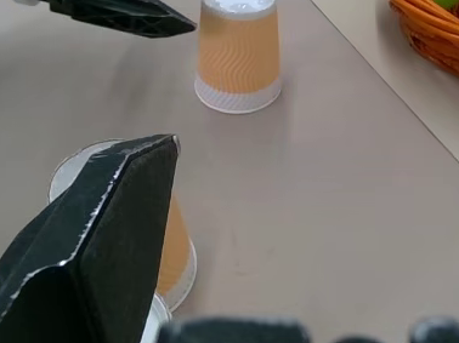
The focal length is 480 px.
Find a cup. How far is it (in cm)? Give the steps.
Pixel: (239, 58)
Endpoints: (198, 46), (278, 46)
Span in pixels = 278 − 198 = 80 px
True span ≈ 5.9 cm
Depth = focal length × true span ÷ span in pixels = 480 × 5.9 ÷ 80 = 35.4 cm
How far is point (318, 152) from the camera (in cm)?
35.6
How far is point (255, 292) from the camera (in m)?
0.27
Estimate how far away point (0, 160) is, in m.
0.31
